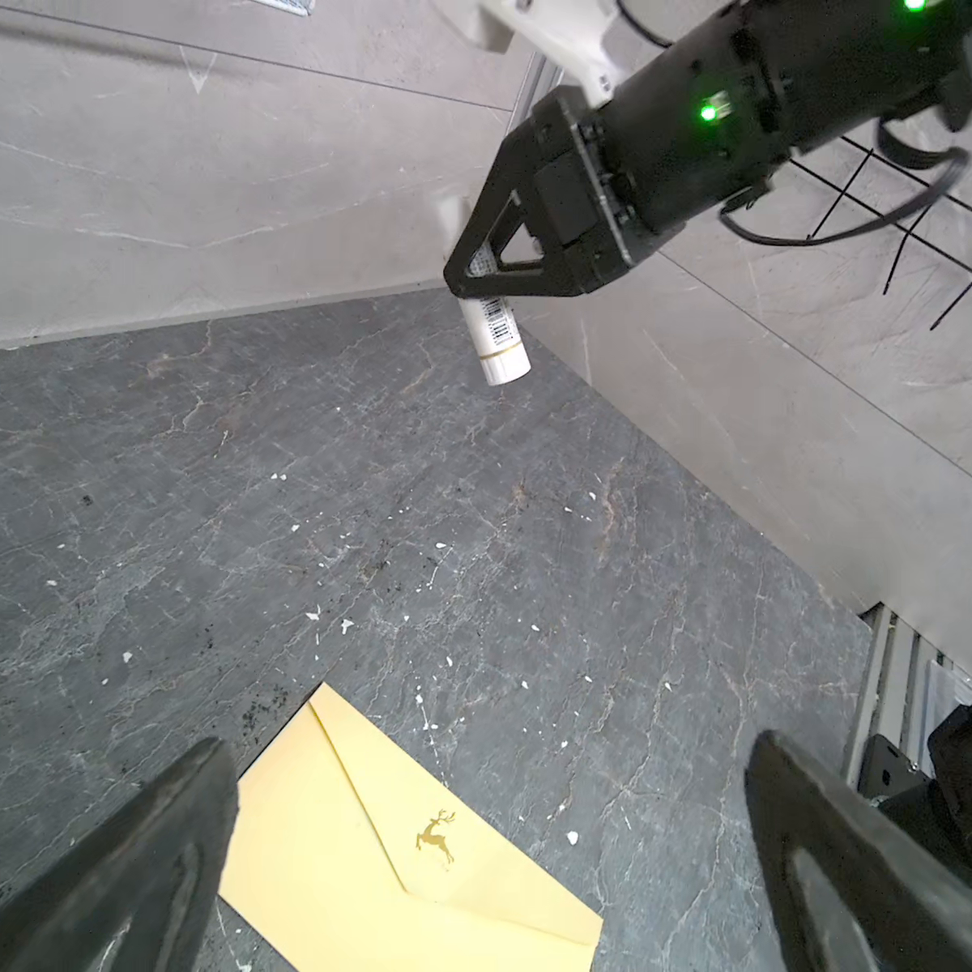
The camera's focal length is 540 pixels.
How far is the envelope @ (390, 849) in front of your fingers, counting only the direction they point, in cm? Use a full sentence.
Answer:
Along where the gripper points, the separation between its tips and the envelope @ (390, 849) is 12.5 centimeters.
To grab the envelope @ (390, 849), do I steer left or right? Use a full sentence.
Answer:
Measured against the claw, the envelope @ (390, 849) lies left.
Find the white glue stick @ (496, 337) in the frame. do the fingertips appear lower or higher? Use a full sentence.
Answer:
The fingertips are lower in the frame.
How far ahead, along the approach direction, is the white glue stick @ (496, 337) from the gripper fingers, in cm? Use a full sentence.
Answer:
The white glue stick @ (496, 337) lies ahead of the gripper tips, along the gripper axis, by 23.3 centimeters.
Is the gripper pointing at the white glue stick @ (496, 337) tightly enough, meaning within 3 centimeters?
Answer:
yes
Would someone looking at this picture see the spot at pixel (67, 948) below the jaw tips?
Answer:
Yes.
